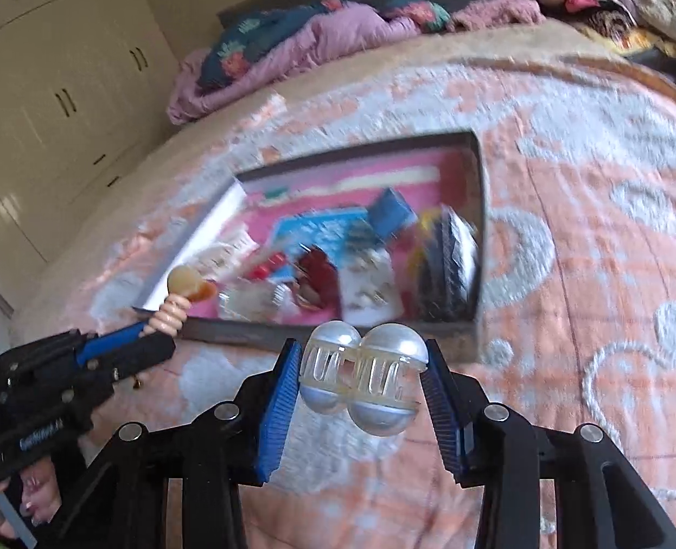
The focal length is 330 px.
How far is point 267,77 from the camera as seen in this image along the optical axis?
1361 mm

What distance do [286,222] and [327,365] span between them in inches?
9.90

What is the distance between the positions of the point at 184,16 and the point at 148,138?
3.642ft

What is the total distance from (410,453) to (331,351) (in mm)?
91

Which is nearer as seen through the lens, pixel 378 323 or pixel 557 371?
pixel 557 371

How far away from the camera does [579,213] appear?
0.20m

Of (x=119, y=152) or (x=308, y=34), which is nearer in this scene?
(x=308, y=34)

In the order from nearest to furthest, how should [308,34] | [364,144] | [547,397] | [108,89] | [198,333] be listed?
[547,397] < [198,333] < [364,144] < [308,34] < [108,89]

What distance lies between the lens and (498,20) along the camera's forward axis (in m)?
0.94

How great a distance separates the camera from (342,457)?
0.551ft

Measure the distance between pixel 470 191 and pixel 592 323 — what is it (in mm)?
162

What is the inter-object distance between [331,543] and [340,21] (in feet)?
5.35

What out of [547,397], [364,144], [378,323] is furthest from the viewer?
[364,144]

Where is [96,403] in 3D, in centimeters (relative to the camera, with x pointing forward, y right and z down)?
(12.0, -11.7, 6.2)

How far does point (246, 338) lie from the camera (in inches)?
9.14

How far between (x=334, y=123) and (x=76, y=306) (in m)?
0.56

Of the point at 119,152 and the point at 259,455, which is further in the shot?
the point at 119,152

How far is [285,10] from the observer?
4.351ft

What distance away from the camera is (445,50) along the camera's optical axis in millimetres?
799

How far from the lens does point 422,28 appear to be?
3.761 feet

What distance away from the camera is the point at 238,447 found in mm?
71

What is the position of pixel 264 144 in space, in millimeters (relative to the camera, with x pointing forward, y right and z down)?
(596, -144, -249)

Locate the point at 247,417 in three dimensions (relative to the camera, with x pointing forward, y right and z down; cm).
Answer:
(8.0, -2.4, 3.8)
